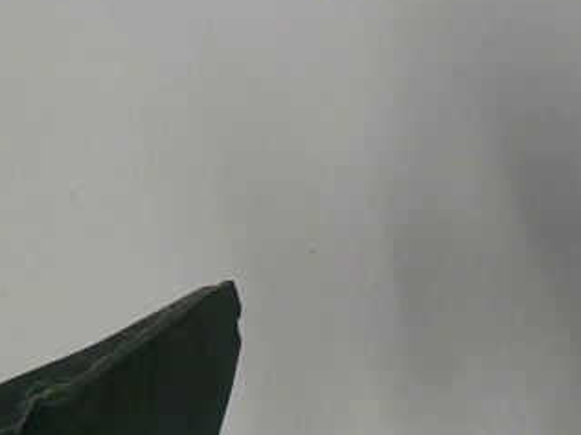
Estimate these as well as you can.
Prompt: Is pixel 580,206 or is pixel 175,153 the farther one from the camera?
Response: pixel 175,153

Prompt: Depth reading at pixel 526,114? (Unit: cm) Number only.
Response: 20.3

Prompt: depth check: pixel 4,404 vs pixel 390,393, which is farther
Response: pixel 390,393

Prompt: How far back from the lens is pixel 140,186? (Unit: cm) Number only.
Response: 27.0

Prompt: Let me know the depth of pixel 214,158. (Unit: cm) Number only.
Response: 25.5

Prompt: In the actual world, pixel 175,153 is how far from pixel 580,206? (Unit: cm) Number only.
Response: 12.9

